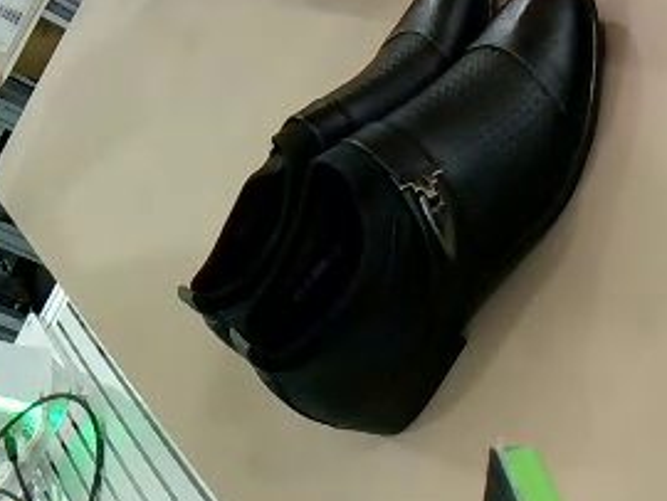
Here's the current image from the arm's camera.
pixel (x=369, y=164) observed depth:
42 cm
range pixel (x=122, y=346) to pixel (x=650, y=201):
45 cm
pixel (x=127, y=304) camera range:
73 cm
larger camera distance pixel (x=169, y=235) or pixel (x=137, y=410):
pixel (x=137, y=410)
